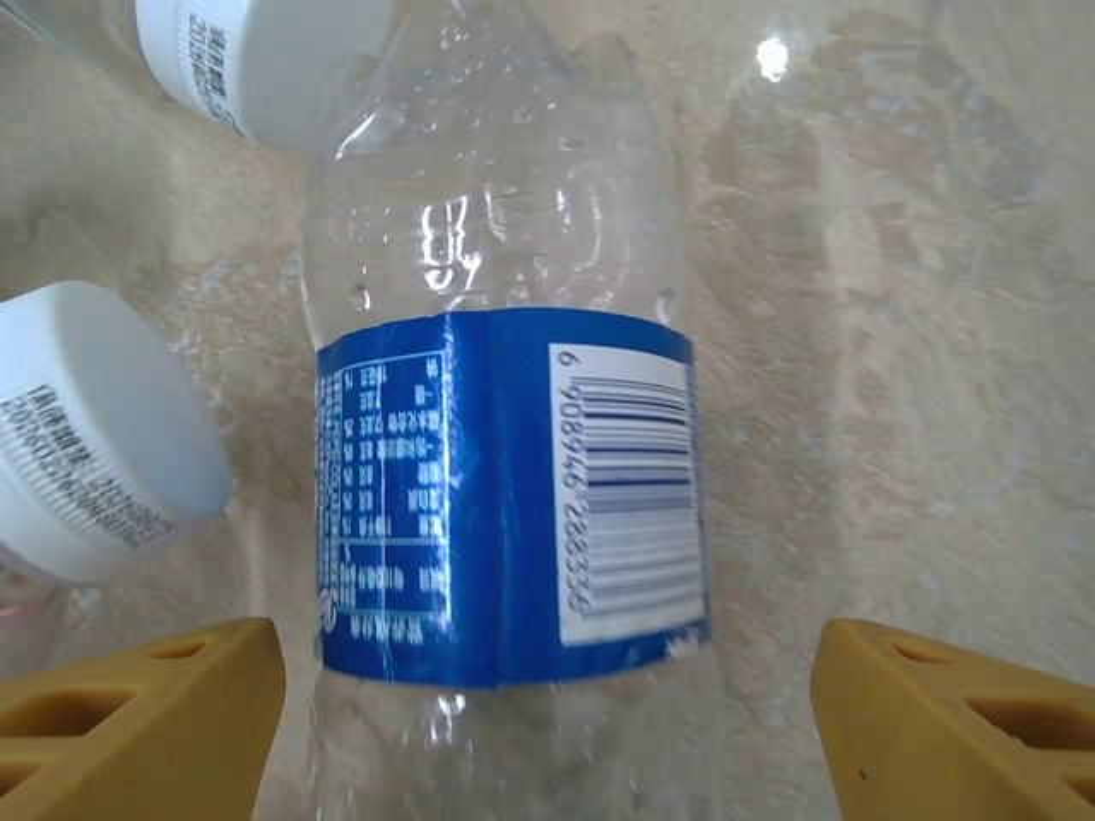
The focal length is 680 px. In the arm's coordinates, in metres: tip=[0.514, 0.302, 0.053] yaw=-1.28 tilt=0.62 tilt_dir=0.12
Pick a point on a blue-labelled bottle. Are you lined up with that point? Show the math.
Blue-labelled bottle: at (505, 462)
Spot straight below the gripper: (548, 649)
Offset right in the image ≈ -0.007 m
Offset up in the image ≈ 0.024 m
Image right, in the arm's axes = (cos(yaw), sin(yaw)) = (cos(-1.28), sin(-1.28)) = (0.287, -0.958)
Image up, in the arm's axes = (-sin(yaw), cos(yaw)) = (0.958, 0.287)
Move = offset right * image right + offset up * image up = -0.007 * (0.287, -0.958) + 0.024 * (0.958, 0.287) = (0.021, 0.014) m
New position = tip + move = (0.514, 0.302) + (0.021, 0.014) = (0.535, 0.316) m
Length of the move = sqrt(0.021^2 + 0.014^2) = 0.025 m
Lined up (within 0.02 m)? 0.025 >= 0.02, so no
